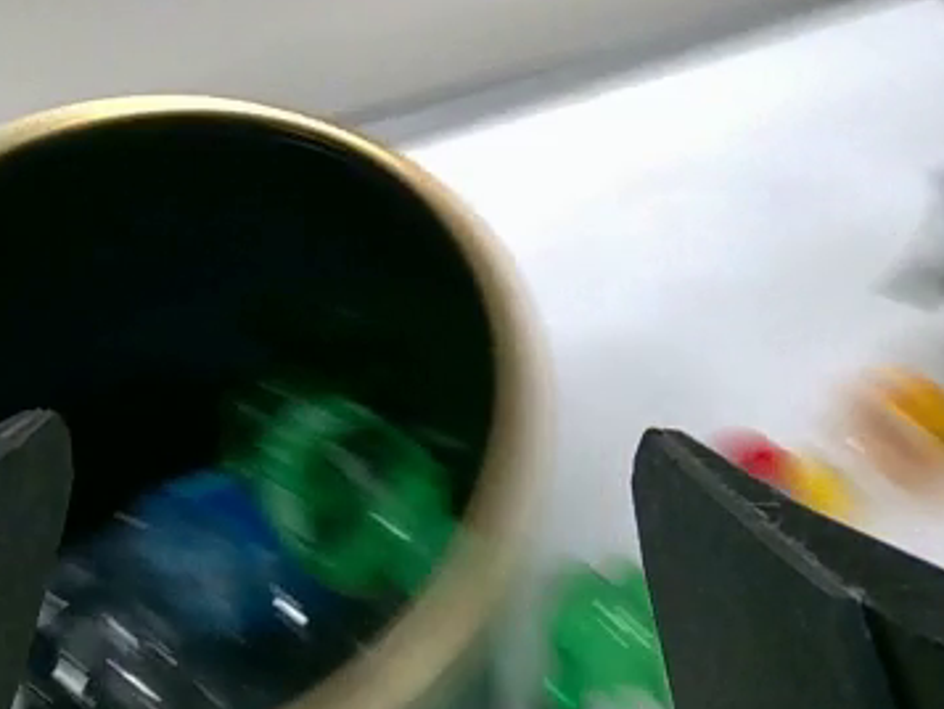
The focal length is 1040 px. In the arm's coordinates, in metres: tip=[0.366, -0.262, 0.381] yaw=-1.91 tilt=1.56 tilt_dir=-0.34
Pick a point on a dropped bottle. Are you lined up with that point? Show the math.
Dropped bottle: pixel (331, 511)
Spot straight below the gripper: (361, 689)
Error right in the image ≈ -0.016 m
Error up in the image ≈ 0.107 m
Image right, in the arm's axes = (cos(yaw), sin(yaw)) = (cos(-1.91), sin(-1.91)) = (-0.333, -0.943)
Image up, in the arm's axes = (-sin(yaw), cos(yaw)) = (0.943, -0.333)
Move = error right × image right + error up × image up = -0.016 × (-0.333, -0.943) + 0.107 × (0.943, -0.333) = (0.106, -0.021) m
Goal = tip + move = (0.366, -0.262) + (0.106, -0.021) = (0.472, -0.283) m
Length of the move = √(0.106² + (-0.021)²) = 0.108 m
Lined up (within 0.02 m)? 0.108 ≥ 0.02, so no
